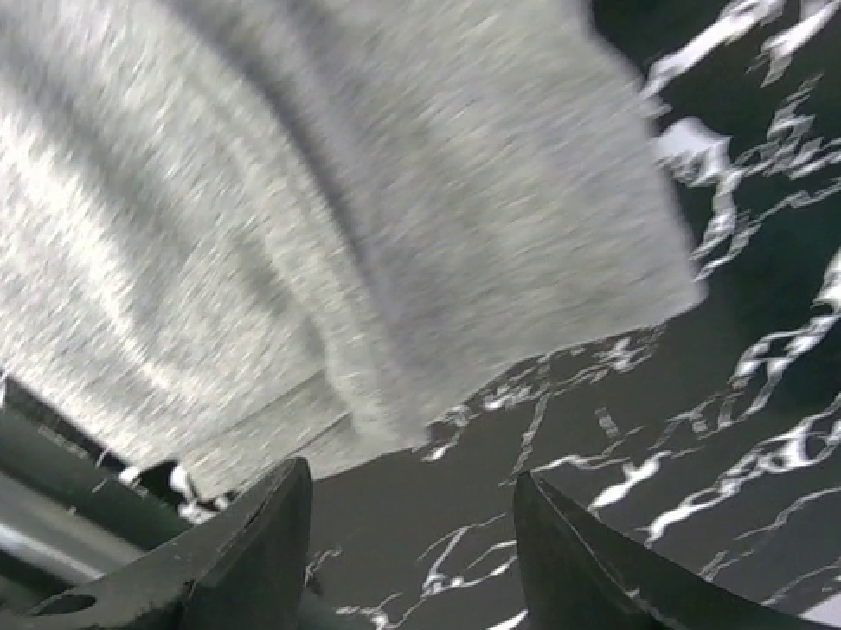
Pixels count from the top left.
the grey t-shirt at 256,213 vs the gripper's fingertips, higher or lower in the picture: Higher.
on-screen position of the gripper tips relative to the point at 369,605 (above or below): Above.
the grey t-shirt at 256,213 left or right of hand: Left.
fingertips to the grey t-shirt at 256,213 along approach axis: 6.8 centimetres.
